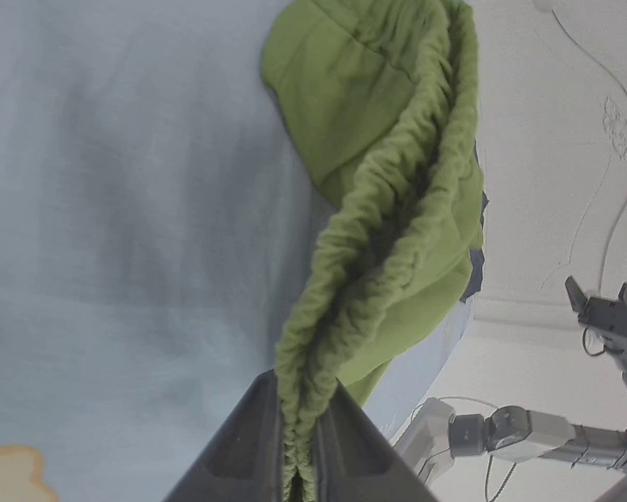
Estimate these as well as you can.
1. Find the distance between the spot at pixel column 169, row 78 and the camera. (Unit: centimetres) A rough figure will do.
about 7 centimetres
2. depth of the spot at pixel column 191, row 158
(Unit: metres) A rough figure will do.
about 0.08 metres
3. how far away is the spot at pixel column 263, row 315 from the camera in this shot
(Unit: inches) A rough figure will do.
about 4 inches
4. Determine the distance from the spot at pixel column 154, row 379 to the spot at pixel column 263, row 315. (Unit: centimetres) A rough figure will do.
about 5 centimetres
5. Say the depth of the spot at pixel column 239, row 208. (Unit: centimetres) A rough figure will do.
about 10 centimetres
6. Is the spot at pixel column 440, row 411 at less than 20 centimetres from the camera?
no
